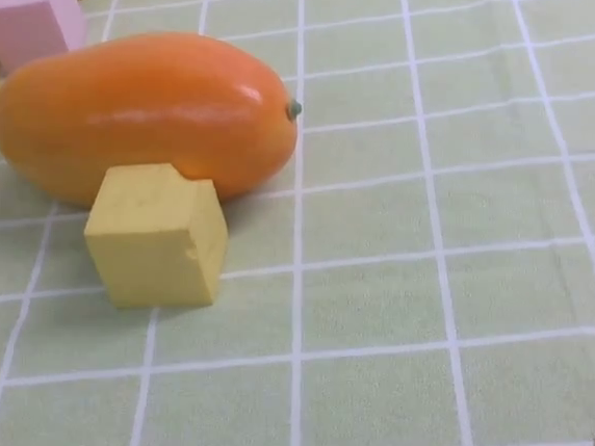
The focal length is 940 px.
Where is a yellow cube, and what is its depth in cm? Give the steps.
Position in the image: (154, 231)
Opposite edges: (84, 237), (227, 234)
Apparent span = sqrt((227 - 84)^2 + (237 - 234)^2) = 143 px
True span ≈ 5.1 cm
Distance = focal length * true span / apparent span = 940 * 5.1 / 143 = 33.5 cm
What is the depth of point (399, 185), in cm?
35.3
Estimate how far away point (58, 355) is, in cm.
32.1
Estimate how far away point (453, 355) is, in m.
0.293
